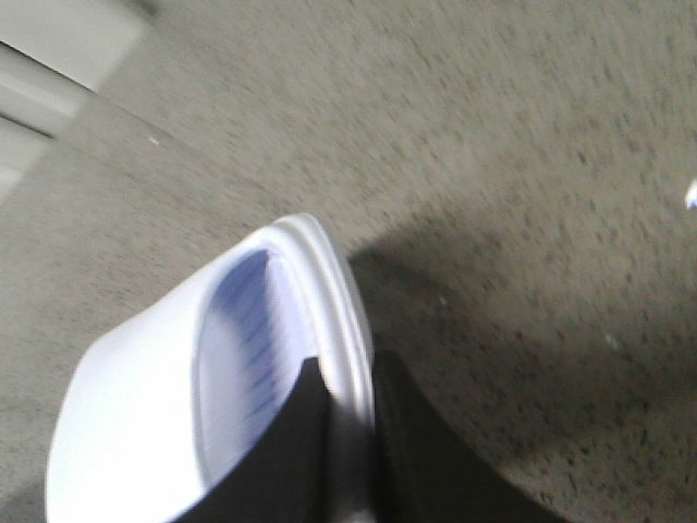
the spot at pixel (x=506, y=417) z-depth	180 millimetres.
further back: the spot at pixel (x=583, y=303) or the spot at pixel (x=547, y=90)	The spot at pixel (x=547, y=90).
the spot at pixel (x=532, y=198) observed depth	202 millimetres.
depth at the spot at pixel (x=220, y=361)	162 millimetres.
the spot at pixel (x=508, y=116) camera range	220 millimetres.
